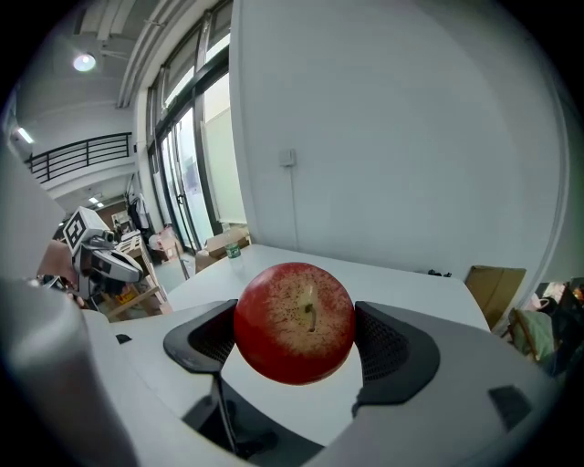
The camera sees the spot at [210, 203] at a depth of 1552 millimeters.
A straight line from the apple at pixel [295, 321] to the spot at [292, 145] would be 737 millimeters long.
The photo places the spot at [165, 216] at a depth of 2427 millimeters.
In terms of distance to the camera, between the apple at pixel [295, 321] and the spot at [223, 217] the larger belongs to the spot at [223, 217].
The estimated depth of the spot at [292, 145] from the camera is 619 millimeters.
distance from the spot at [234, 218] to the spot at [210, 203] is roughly 420 millimeters
